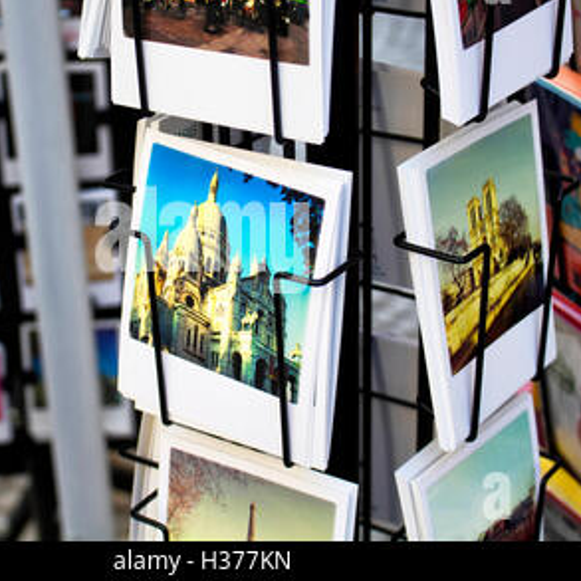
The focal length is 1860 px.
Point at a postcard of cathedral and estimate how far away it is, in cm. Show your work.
Pixel: (518, 260)
Opposite edges: (455, 447), (494, 114)
Apparent size = √((494 - 455)² + (447 - 114)²) = 335 px
Real size ≈ 13.5 cm
Distance from the camera = focal length · real size / apparent size = 1860 · 13.5 / 335 = 75.0 cm
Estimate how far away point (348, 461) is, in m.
0.811
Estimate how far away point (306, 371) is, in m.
0.728
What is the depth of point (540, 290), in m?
0.789
